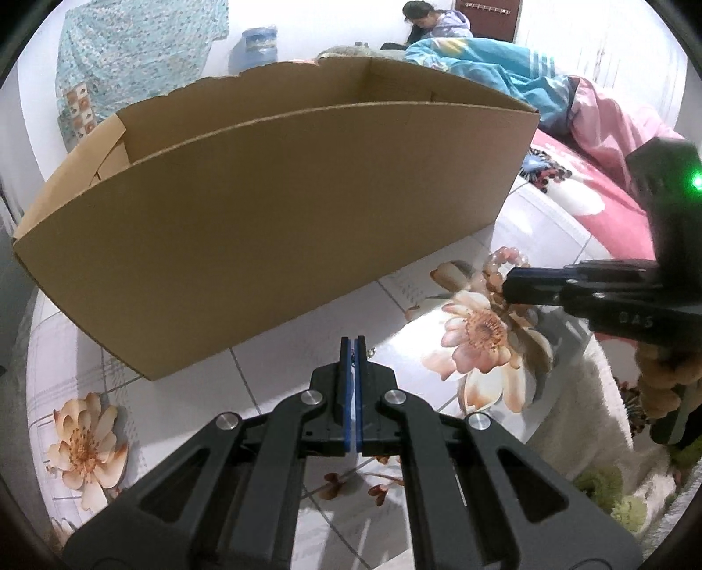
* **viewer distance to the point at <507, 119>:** 4.7 inches
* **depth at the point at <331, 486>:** 3.9 inches
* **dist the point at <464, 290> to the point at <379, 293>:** 2.4 inches
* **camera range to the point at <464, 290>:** 6.9 inches
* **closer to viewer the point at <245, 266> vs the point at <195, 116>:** The point at <245, 266>
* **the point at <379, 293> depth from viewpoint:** 6.7 inches
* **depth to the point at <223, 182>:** 2.7 inches
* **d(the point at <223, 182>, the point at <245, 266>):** 1.6 inches
